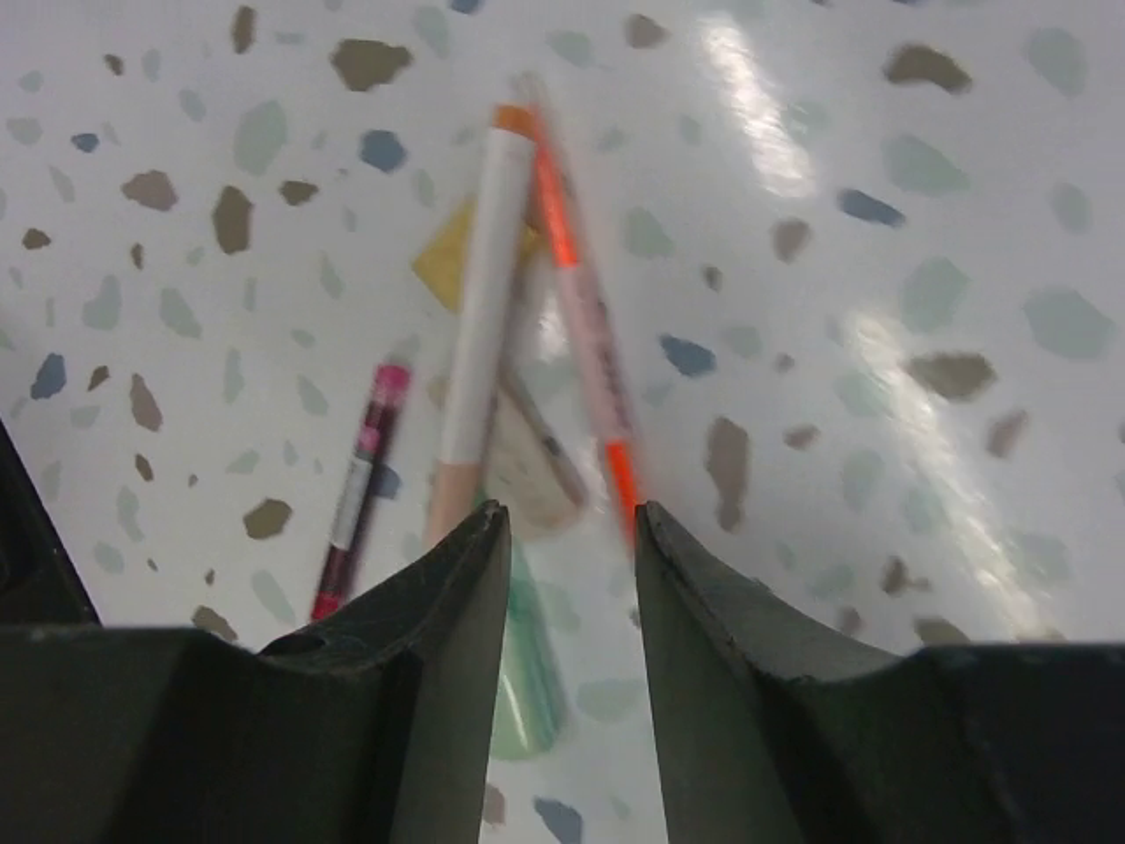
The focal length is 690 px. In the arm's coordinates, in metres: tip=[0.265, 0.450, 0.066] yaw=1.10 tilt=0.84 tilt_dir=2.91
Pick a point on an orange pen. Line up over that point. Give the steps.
Orange pen: pixel (580, 298)
Where the gripper would land: (612, 486)
Gap right in the picture ~ -0.008 m
Gap up in the picture ~ 0.052 m
Picture right, in the arm's axes = (cos(yaw), sin(yaw)) = (cos(1.10), sin(1.10)) = (0.454, 0.891)
Picture up, in the arm's axes = (-sin(yaw), cos(yaw)) = (-0.891, 0.454)
Move = gap right * picture right + gap up * picture up = -0.008 * (0.454, 0.891) + 0.052 * (-0.891, 0.454) = (-0.050, 0.016) m
New position = tip + move = (0.265, 0.450) + (-0.050, 0.016) = (0.215, 0.466) m
Distance to move = sqrt((-0.050)**2 + 0.016**2) = 0.052 m
Already lined up (within 0.02 m)? 0.052 >= 0.02, so no
